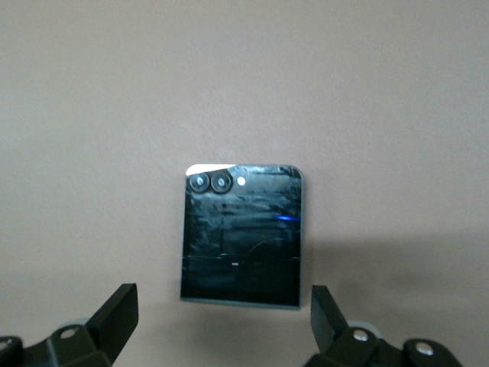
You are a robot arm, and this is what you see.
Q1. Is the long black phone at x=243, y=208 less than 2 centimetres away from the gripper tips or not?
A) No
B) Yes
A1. A) No

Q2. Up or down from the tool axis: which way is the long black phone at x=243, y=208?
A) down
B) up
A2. B) up

